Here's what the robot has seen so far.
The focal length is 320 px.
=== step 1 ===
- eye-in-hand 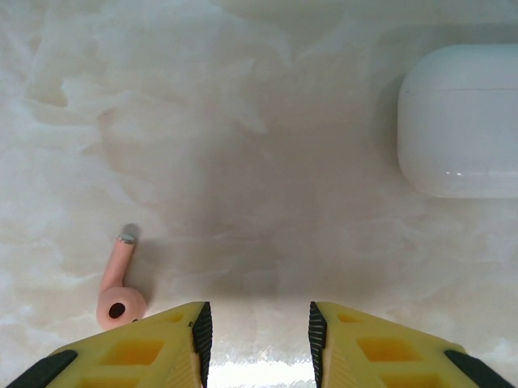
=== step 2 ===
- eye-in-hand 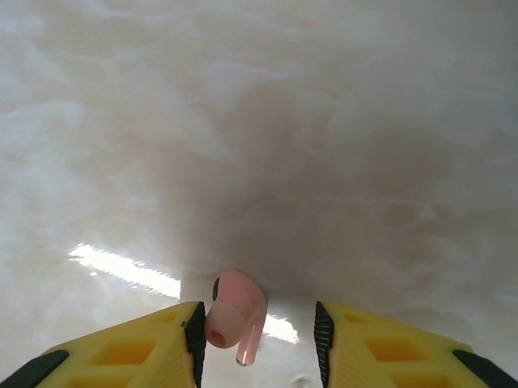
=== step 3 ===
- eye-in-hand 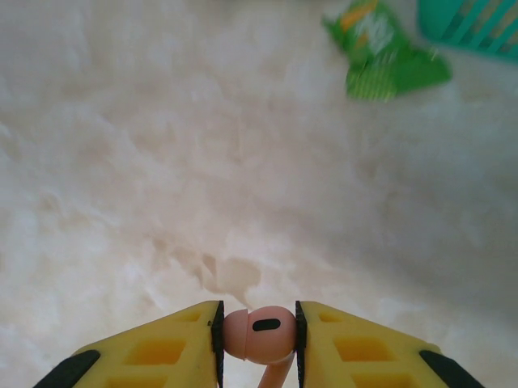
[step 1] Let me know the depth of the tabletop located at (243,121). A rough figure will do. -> Approximately 11 cm
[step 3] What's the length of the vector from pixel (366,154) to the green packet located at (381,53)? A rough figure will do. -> Approximately 6 cm
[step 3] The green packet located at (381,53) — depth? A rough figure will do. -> Approximately 20 cm
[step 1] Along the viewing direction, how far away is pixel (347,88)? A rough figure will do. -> Approximately 11 cm
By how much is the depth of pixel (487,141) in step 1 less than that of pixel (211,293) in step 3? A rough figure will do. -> 11 cm
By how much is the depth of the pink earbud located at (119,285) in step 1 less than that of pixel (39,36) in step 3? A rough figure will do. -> 16 cm
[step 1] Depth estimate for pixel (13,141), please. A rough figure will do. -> Approximately 11 cm
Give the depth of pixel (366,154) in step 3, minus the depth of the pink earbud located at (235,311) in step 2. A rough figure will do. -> 11 cm
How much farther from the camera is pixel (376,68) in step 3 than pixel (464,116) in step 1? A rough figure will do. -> 11 cm
